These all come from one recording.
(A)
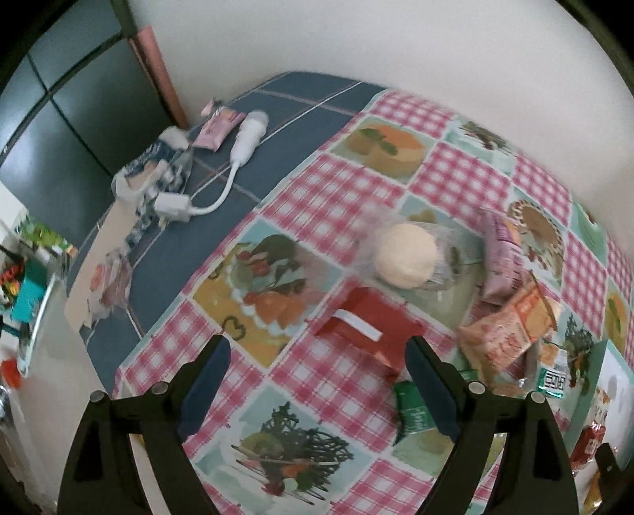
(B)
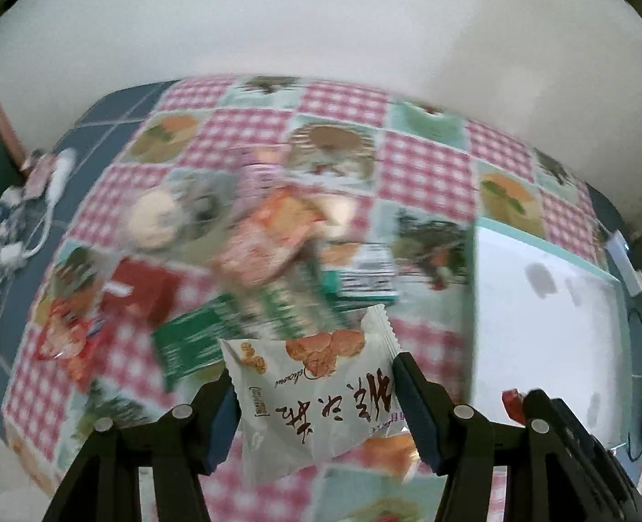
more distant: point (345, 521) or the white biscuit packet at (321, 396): Point (345, 521).
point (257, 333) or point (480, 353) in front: Point (257, 333).
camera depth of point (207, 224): 0.258 m.
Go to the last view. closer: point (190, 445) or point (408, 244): Point (190, 445).
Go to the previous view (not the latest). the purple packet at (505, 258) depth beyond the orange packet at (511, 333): 0.026 m.
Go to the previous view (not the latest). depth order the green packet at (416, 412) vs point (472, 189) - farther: Point (472, 189).
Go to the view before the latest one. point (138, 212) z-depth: 0.252 m.
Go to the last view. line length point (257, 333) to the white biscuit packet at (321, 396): 0.086 m.
